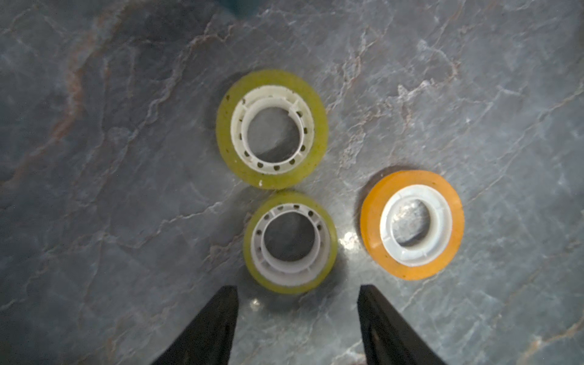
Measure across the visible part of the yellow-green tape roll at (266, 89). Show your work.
Actual size: about 4.9 cm
Edges: (216, 129), (328, 129)
Size in pixels = 328 - 216 = 112 px
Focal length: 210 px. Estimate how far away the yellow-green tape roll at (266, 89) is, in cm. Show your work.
Depth = focal length * actual size / size in pixels = 210 * 4.9 / 112 = 9.2 cm
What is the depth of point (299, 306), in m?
0.11
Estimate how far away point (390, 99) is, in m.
0.11
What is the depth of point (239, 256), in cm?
10.7
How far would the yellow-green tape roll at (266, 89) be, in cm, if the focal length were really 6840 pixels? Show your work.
Depth = focal length * actual size / size in pixels = 6840 * 4.9 / 112 = 299.2 cm
